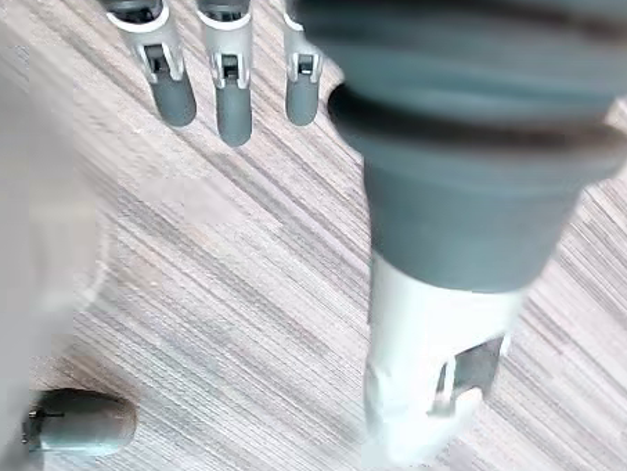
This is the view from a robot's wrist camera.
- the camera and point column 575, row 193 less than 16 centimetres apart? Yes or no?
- yes
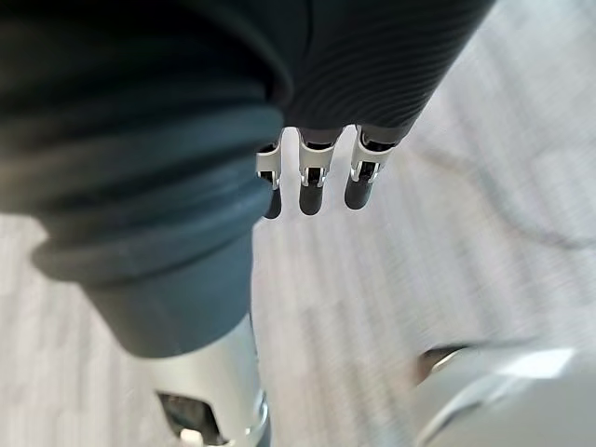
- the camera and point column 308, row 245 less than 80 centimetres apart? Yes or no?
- yes
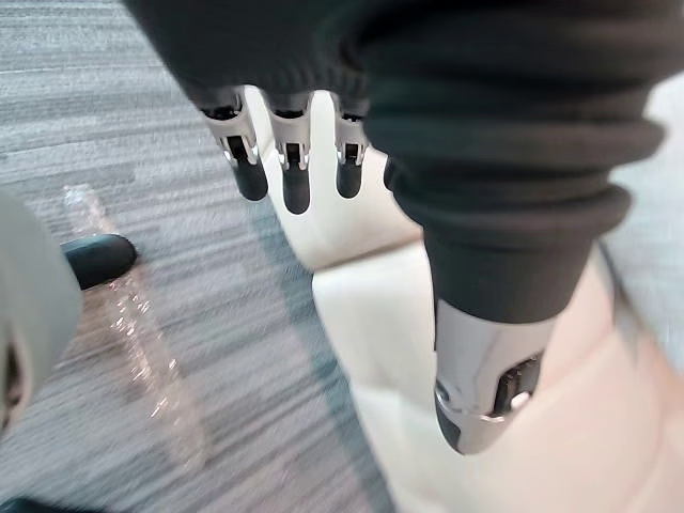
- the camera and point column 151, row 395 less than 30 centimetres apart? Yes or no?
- no
